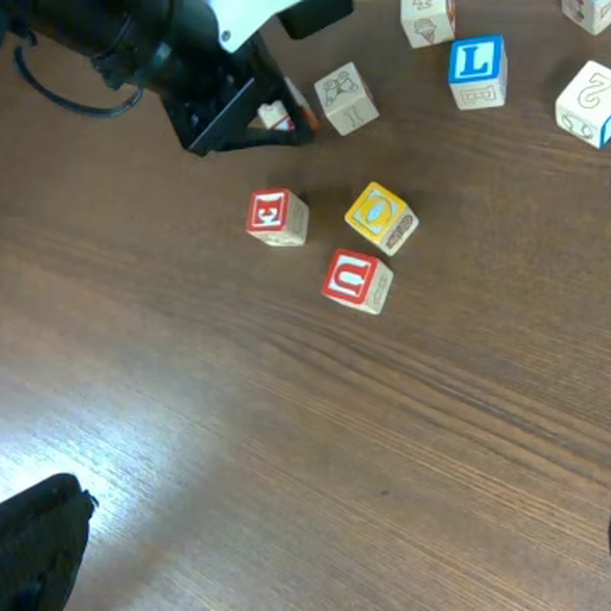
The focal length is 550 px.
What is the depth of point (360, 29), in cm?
41.4
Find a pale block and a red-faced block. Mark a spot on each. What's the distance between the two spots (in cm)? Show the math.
Pale block: at (598, 100), depth: about 30.3 cm
Red-faced block: at (360, 277), depth: about 33.5 cm
Gap in the image plane: about 16.2 cm
Depth gap = 33.5 - 30.3 = 3.2 cm
Distance = sqrt(gap in the image plane^2 + depth gap^2) = sqrt(16.2^2 + 3.2^2) = 16.5 cm
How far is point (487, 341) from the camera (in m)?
0.328
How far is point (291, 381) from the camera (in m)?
0.372
